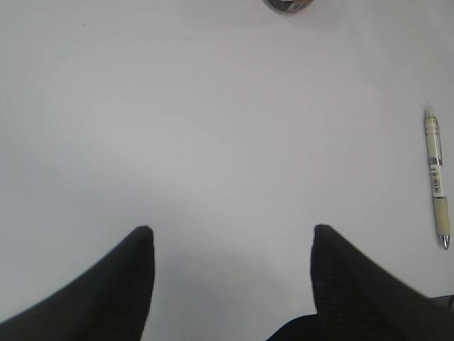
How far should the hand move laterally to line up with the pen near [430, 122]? Right: 0.202 m
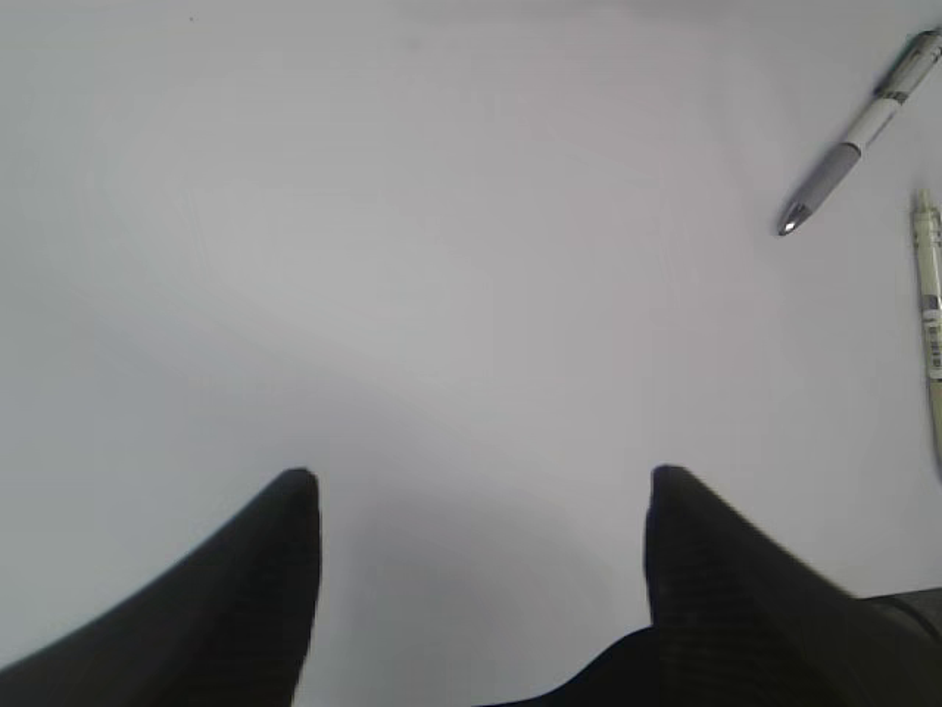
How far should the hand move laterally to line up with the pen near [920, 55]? Right: 0.209 m
